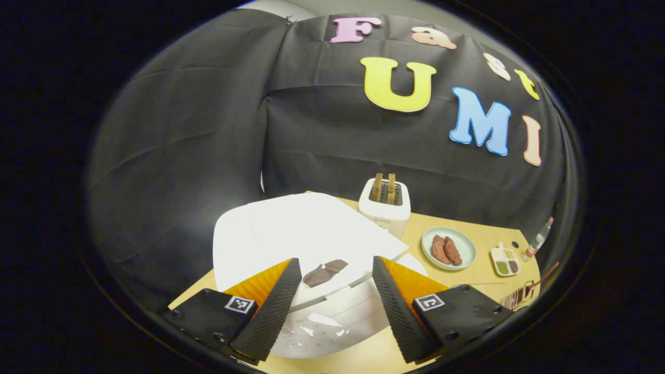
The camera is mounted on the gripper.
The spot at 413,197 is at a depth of 77.3 centimetres.
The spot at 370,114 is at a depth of 67.2 centimetres.
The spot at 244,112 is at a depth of 71.0 centimetres.
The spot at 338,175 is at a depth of 85.2 centimetres.
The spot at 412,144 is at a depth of 67.0 centimetres.
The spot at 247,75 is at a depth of 60.2 centimetres.
